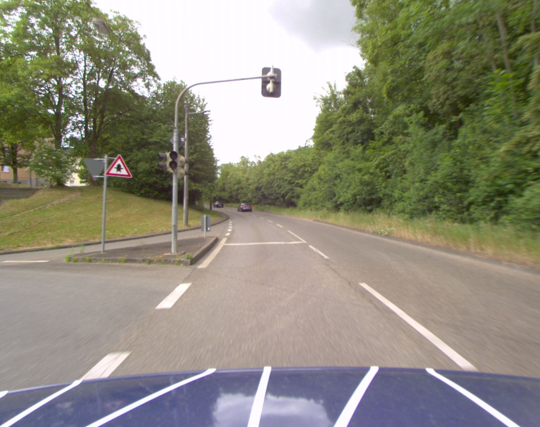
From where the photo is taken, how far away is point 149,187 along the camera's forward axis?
31.8 m

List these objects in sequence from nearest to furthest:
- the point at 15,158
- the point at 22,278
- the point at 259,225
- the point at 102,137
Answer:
the point at 22,278 < the point at 259,225 < the point at 102,137 < the point at 15,158

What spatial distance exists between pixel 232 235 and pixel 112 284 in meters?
10.8

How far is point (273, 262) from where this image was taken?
9.13 m

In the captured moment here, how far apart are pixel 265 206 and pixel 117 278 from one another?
45464 mm

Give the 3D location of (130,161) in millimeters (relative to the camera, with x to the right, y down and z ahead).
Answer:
(-14501, -5355, 32043)

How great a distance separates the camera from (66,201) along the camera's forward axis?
2393cm

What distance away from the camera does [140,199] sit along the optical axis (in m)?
30.6

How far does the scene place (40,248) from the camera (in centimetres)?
1475

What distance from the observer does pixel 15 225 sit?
1696 cm

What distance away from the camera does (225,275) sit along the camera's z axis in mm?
7645

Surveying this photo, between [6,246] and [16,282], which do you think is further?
[6,246]

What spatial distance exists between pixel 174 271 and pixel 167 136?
2528 cm

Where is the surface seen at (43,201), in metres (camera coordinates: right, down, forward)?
(-16.66, -0.85, 22.79)

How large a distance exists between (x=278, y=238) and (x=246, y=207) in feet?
126

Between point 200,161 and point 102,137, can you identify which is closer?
point 200,161

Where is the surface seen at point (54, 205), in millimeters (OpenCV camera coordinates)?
(-15570, -585, 22411)

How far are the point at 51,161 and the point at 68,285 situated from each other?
24.3 meters

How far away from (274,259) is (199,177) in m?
24.2

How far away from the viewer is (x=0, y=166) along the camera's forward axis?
47.8 m

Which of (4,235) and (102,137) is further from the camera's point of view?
(102,137)

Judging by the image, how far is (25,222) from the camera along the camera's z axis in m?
17.8

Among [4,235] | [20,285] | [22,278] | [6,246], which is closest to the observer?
[20,285]
